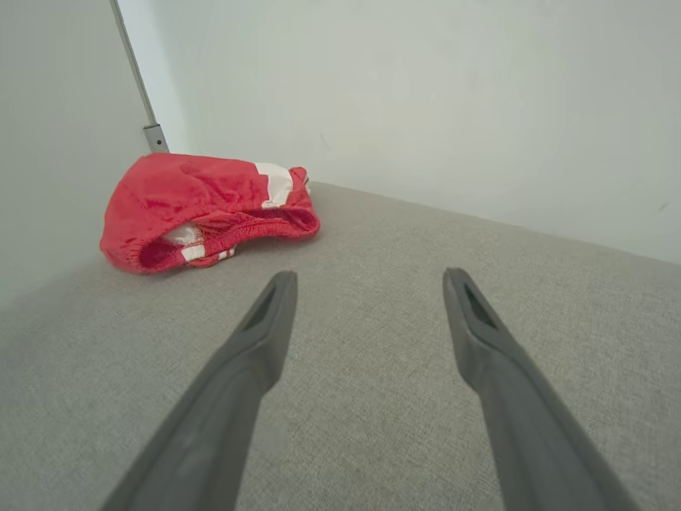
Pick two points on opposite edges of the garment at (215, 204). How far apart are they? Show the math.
Real size ~ 22.1 cm
Edge pixels: (105, 218), (308, 194)
Size in the image = sqrt((308 - 105)**2 + (218 - 194)**2) = 204 px
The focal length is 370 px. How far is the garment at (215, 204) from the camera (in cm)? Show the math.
Depth = focal length * real size / size in the image = 370 * 22.1 / 204 = 40.1 cm
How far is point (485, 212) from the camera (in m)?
0.626
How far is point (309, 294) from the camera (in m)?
0.318
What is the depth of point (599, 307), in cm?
28.3
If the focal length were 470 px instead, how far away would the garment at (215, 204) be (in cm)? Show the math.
Depth = focal length * real size / size in the image = 470 * 22.1 / 204 = 50.9 cm
